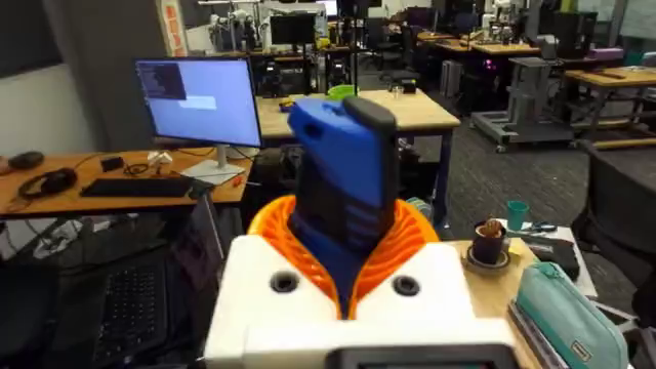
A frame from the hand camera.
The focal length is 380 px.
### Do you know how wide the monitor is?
0.37m.

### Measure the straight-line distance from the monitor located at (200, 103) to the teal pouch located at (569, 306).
1.47m.

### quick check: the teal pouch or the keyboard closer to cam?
The teal pouch.

